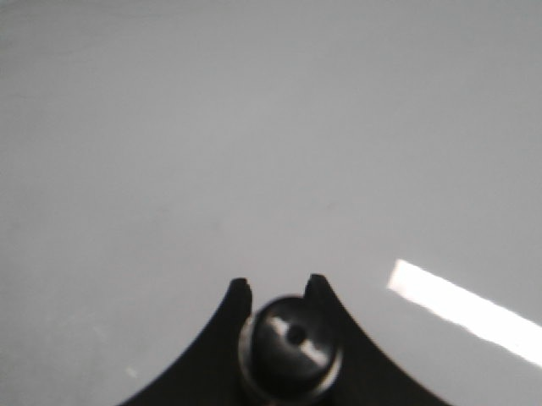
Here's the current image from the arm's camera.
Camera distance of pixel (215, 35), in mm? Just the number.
483
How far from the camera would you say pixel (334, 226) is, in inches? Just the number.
12.9
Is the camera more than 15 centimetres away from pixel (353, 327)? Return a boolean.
false
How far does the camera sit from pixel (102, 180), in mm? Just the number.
410
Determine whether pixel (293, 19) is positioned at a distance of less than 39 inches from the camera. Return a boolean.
true
